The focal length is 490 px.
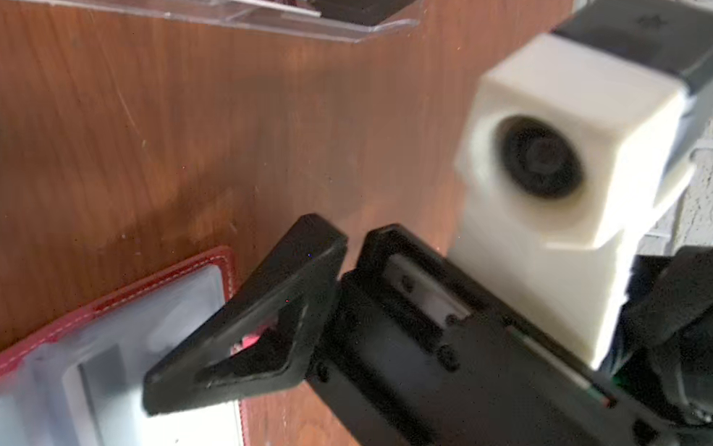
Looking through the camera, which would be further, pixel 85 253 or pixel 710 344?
pixel 710 344

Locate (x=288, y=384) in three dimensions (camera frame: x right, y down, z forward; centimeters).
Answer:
(-2.8, 5.9, 18.4)

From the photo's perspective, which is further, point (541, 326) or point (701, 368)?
point (701, 368)

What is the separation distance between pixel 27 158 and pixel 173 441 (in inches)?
3.84

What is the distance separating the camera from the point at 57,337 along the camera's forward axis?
12.4 centimetres

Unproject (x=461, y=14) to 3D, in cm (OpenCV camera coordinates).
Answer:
(6.8, -13.4, 36.2)

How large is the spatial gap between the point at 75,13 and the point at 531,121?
0.374 feet

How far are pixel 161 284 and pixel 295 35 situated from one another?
111mm

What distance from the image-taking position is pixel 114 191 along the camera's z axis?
0.137 meters

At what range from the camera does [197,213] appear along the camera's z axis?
169 mm

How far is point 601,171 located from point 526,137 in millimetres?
17

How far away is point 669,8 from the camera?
0.111 m

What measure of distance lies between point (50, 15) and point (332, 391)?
147 mm

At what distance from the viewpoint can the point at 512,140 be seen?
0.373 feet

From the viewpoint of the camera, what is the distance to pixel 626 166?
100mm

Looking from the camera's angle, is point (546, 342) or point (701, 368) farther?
point (701, 368)

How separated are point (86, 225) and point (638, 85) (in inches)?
5.28

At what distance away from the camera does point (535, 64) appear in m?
0.106

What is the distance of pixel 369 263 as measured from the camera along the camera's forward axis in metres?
0.179

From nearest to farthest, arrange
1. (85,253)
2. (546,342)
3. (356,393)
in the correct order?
(85,253)
(546,342)
(356,393)

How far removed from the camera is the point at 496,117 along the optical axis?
0.111 metres

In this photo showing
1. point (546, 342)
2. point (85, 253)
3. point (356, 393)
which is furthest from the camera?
point (356, 393)

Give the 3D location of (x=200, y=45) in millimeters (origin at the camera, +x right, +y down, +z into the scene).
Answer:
(-54, -56, 159)
